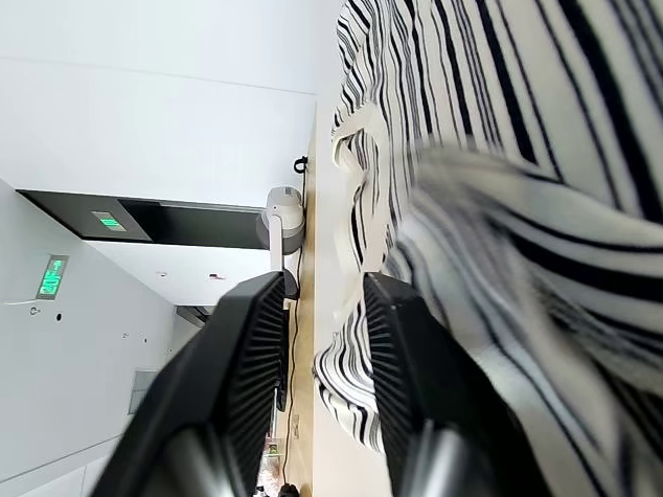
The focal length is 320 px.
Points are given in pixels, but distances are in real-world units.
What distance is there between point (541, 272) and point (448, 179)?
0.047 meters

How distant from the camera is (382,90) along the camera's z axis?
0.179 metres

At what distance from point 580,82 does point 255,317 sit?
0.324 feet

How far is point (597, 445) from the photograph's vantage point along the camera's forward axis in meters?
0.068

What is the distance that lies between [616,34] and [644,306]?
62mm

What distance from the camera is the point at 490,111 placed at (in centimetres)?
10.4

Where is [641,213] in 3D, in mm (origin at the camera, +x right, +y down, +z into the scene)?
(65, -7, 67)

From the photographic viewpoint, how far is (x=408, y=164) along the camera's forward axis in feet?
0.459

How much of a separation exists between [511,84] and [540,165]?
0.029 meters

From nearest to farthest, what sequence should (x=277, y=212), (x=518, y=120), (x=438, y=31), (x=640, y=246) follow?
(x=640, y=246) → (x=518, y=120) → (x=438, y=31) → (x=277, y=212)

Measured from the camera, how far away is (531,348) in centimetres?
8.2

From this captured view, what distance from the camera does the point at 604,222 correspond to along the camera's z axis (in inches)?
2.84

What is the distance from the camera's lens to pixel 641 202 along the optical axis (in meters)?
0.067

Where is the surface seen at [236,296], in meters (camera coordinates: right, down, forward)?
(-0.024, 0.012, 0.081)

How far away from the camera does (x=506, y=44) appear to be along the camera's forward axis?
0.331 feet

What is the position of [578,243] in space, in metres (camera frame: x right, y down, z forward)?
(0.059, -0.001, 0.076)

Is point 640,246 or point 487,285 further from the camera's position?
point 487,285

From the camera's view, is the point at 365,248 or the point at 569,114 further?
the point at 365,248

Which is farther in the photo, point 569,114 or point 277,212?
point 277,212

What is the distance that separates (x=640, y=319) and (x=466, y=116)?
0.079 metres

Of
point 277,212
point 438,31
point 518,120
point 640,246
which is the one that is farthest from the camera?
point 277,212

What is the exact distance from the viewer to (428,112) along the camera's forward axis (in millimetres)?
133
